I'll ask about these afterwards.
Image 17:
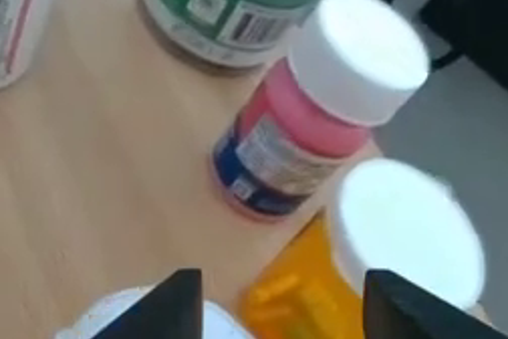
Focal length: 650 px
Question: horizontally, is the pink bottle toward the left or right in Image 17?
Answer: right

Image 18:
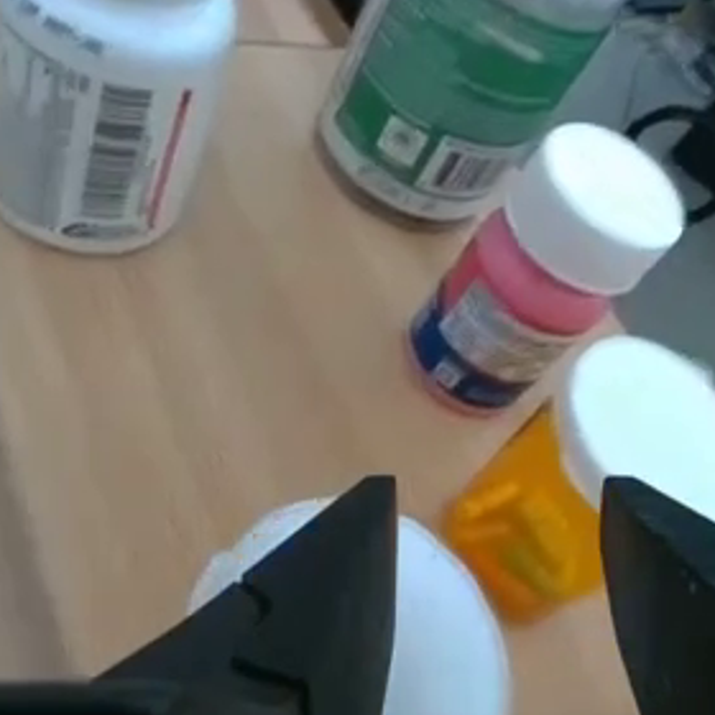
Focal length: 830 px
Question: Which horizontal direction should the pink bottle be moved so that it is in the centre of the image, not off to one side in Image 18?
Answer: left

